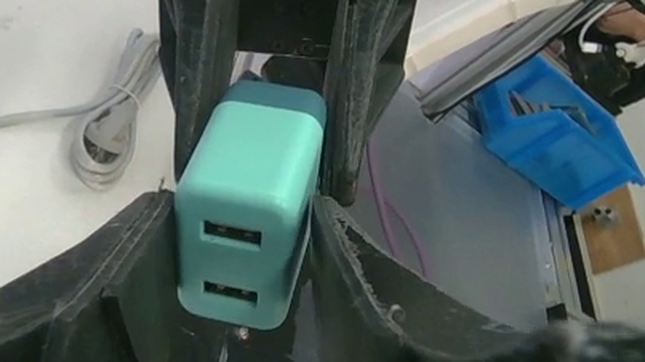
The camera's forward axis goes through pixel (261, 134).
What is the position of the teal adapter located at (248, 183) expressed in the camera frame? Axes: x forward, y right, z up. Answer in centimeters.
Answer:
(12.3, -0.2, -1.0)
